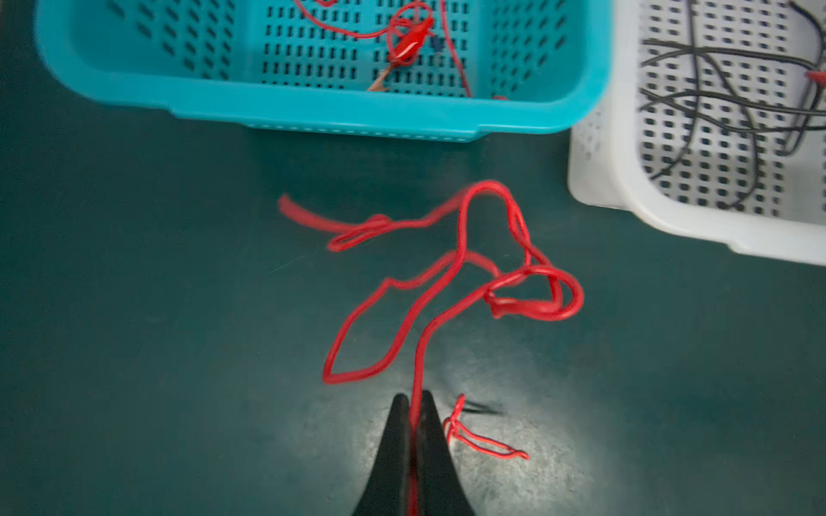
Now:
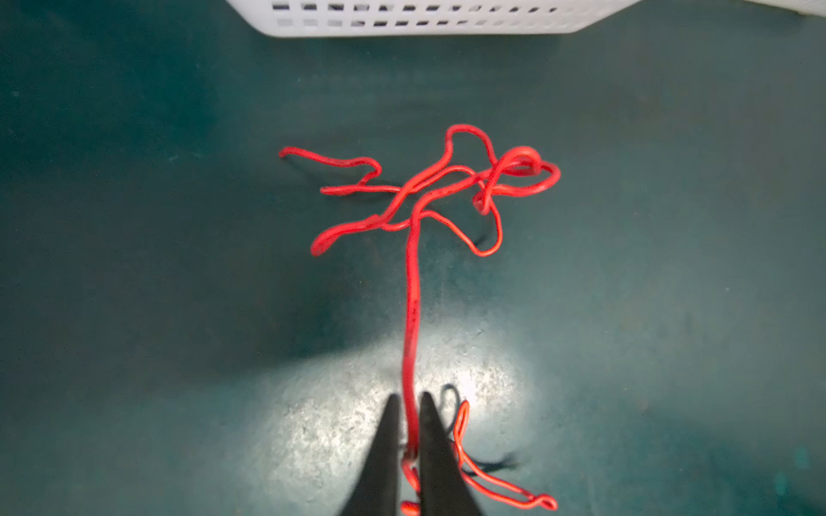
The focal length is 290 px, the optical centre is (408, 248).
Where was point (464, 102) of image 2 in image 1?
[689, 260]
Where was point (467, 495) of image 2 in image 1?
on the gripper
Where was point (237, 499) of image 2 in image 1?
[487, 468]
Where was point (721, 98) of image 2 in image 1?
out of view
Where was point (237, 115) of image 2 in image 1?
[543, 237]
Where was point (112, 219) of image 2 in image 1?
[467, 279]
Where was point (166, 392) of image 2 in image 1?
[467, 386]
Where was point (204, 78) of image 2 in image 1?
[531, 211]
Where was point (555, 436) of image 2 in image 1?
out of view
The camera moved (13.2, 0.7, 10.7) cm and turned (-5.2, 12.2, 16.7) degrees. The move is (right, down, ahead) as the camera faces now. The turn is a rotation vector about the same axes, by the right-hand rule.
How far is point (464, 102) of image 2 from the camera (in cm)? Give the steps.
Same point in image 1: (689, 260)
Lens distortion: small, but non-square pixels can throw off triangulation
Depth by eye: about 16.8 cm
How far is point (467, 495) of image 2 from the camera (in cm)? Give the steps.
Same point in image 1: it moves with the camera, so can't triangulate
Depth by eye: about 5.8 cm
